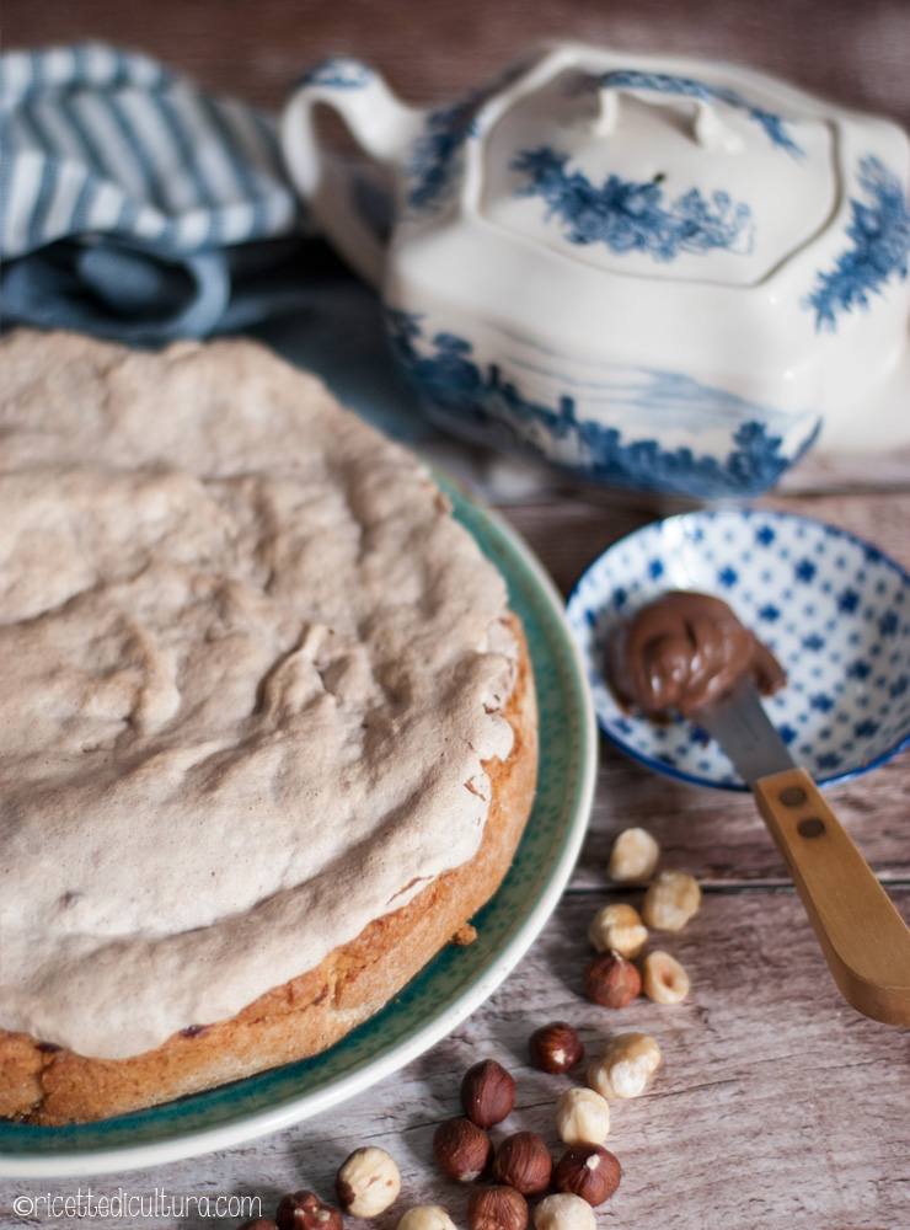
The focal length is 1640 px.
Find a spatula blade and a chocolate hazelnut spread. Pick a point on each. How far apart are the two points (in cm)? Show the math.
Spatula blade: at (745, 733), depth ≈ 41.3 cm
Chocolate hazelnut spread: at (685, 656), depth ≈ 42.2 cm
Offset in the image plane ≈ 2.4 cm
Depth offset = 42.2 − 41.3 = 0.9 cm
Distance = √(offset in the image plane² + depth offset²) = √(2.4² + 0.9²) = 2.6 cm
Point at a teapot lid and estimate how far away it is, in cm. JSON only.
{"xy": [657, 169], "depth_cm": 42.5}
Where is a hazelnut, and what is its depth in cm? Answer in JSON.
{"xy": [368, 1182], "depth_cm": 34.7}
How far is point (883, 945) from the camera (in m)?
0.352
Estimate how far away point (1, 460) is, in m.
0.408
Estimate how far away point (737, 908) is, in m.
0.401
